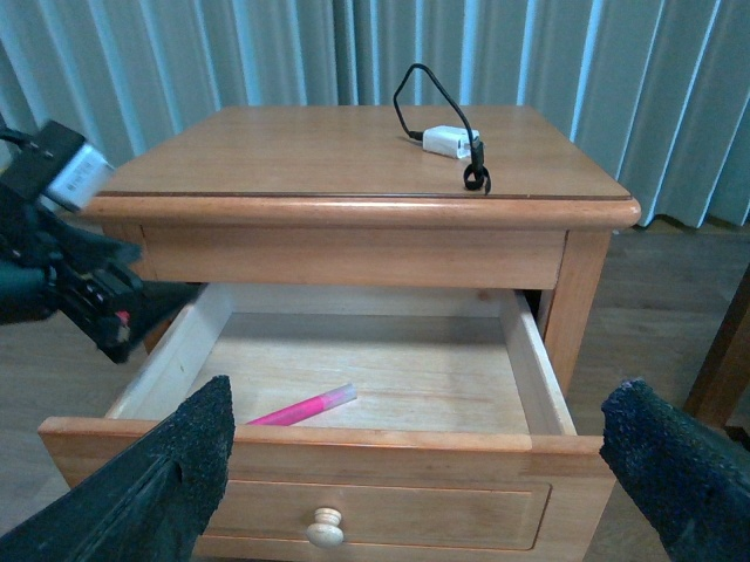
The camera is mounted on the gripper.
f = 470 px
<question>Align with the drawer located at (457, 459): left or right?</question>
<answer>right</answer>
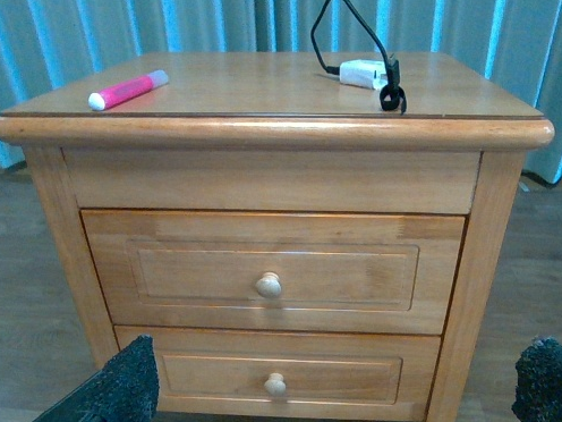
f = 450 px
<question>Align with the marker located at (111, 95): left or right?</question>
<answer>left</answer>
